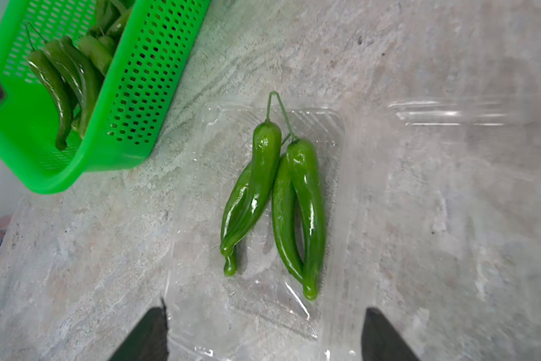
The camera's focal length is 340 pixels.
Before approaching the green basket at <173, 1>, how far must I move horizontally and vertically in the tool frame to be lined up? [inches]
left 3.7; up 1.8

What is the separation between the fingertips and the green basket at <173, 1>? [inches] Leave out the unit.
11.6

